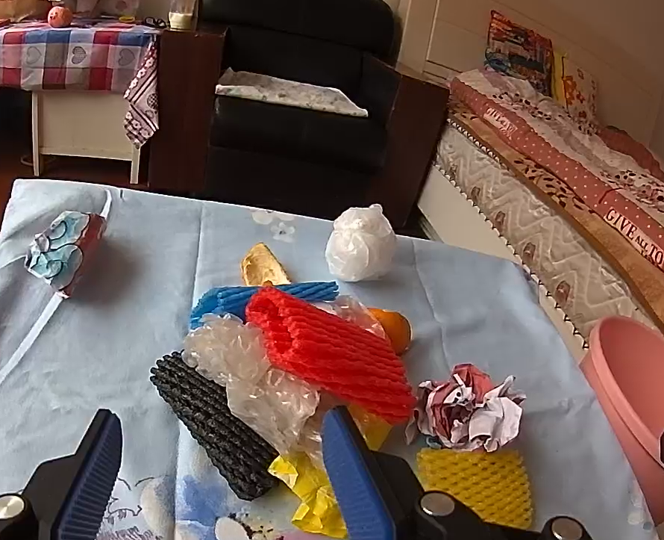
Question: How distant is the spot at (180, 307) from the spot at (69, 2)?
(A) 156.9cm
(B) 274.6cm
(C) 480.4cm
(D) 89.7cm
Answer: (A) 156.9cm

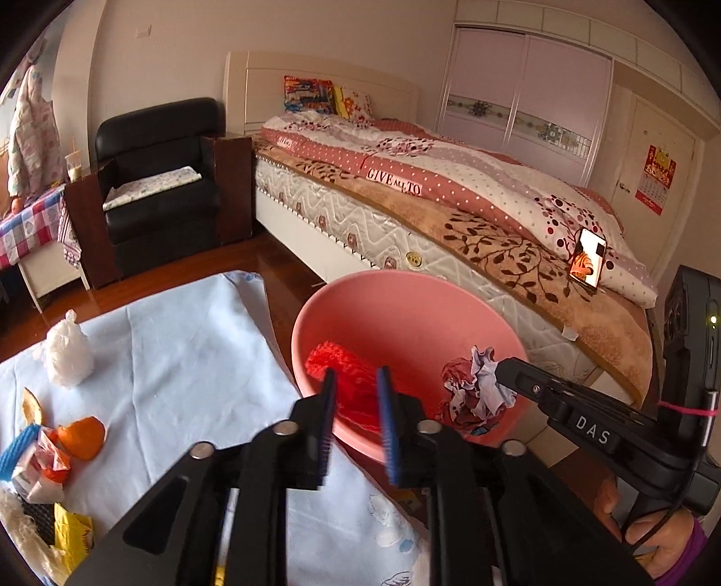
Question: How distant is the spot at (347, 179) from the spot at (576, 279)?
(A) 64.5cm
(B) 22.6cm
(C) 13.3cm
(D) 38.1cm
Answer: (A) 64.5cm

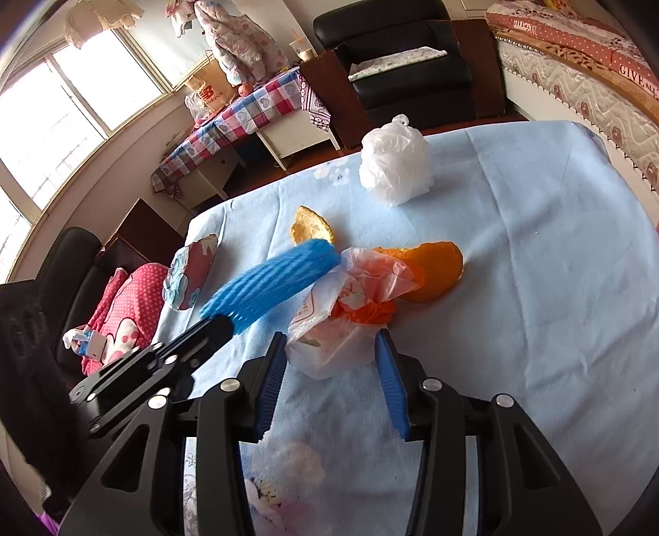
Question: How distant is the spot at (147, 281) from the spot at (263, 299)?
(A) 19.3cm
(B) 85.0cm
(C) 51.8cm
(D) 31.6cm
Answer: (B) 85.0cm

